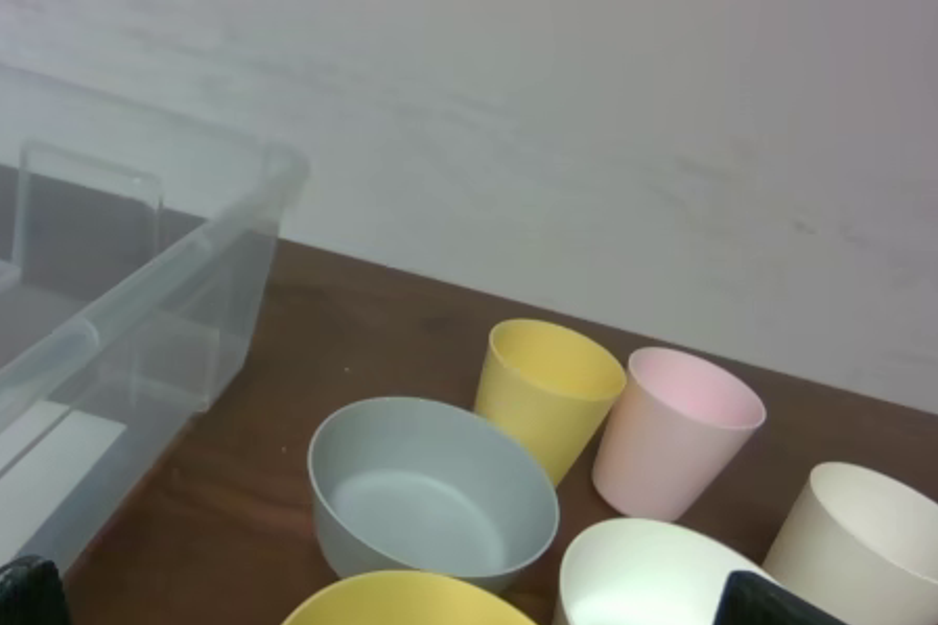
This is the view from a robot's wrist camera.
<question>The pink cup located at x=686, y=417 doesn't move. Which way, right or left, does the yellow cup located at x=533, y=406 need to travel in the image to reach it?</question>
<answer>right</answer>
<question>To get to the pink cup located at x=686, y=417, must the grey bowl located at x=435, y=492 move right or left in the picture?</question>
<answer>right</answer>
<question>Would moving the gripper ahead by 20 in leave its fingertips short of the yellow cup located at x=533, y=406?</question>
<answer>no</answer>
<question>Is it true that advancing the gripper 20 in would make its fingertips undershoot the grey bowl located at x=435, y=492?</question>
<answer>no</answer>
